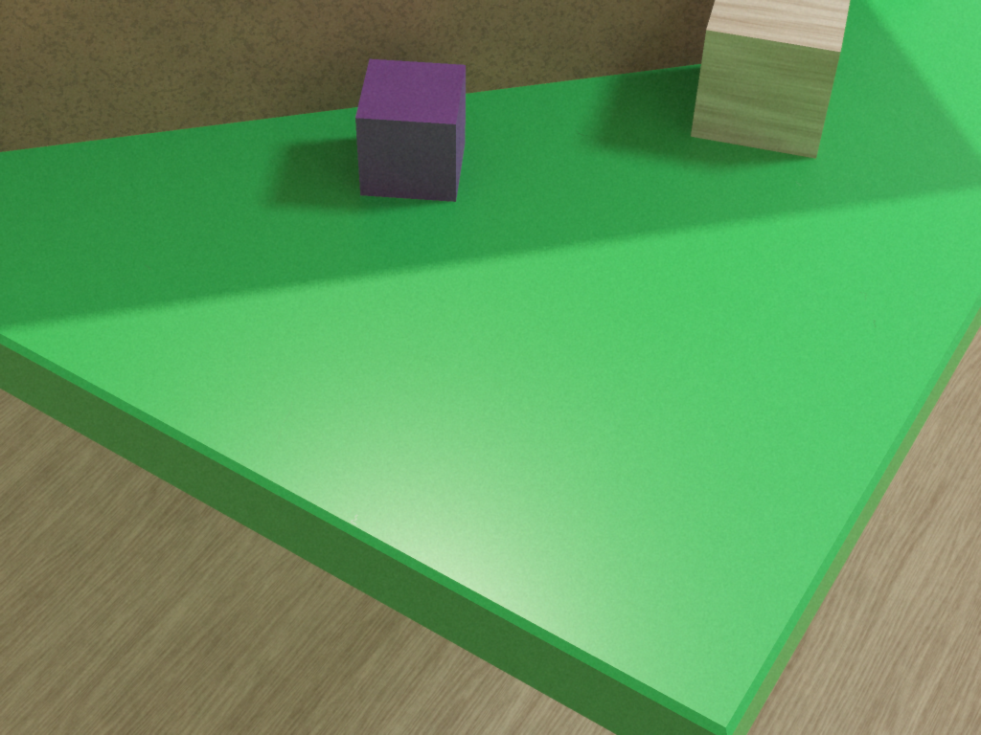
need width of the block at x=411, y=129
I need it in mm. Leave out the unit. 38
